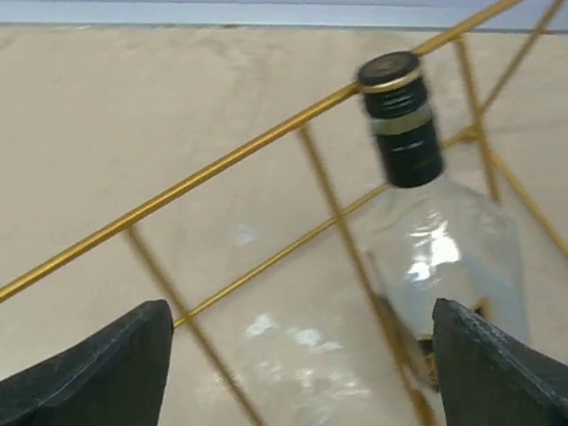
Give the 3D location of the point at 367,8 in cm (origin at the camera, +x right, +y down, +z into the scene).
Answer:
(7.3, -17.6, 52.0)

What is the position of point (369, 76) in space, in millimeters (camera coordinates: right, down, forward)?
(35, -56, 245)

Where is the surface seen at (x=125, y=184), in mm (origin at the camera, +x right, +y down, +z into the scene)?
(-122, -21, 468)

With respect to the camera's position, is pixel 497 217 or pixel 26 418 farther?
pixel 497 217

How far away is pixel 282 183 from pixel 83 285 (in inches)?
6.61

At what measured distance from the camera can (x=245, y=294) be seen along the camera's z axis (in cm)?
44.3

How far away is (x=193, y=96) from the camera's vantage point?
49.1cm

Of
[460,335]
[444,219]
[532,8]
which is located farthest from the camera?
[532,8]

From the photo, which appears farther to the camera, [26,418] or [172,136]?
[172,136]

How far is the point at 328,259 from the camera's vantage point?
451 mm

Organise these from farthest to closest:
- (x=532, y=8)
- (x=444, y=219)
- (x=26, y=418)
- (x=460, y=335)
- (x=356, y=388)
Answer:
(x=532, y=8), (x=356, y=388), (x=444, y=219), (x=460, y=335), (x=26, y=418)

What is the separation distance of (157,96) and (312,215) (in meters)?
0.159

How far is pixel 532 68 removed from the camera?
501 mm

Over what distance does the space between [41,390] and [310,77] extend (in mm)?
436

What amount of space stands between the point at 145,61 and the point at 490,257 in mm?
342

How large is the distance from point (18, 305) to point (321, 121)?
10.57 inches

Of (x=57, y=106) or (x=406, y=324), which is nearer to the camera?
(x=406, y=324)

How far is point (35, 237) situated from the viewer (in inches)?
17.94

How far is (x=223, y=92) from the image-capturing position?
49.2 cm

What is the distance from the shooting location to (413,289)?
0.271 metres

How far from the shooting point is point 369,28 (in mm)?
512

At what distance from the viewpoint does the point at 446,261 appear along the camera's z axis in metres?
0.266

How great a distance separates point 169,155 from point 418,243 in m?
0.263
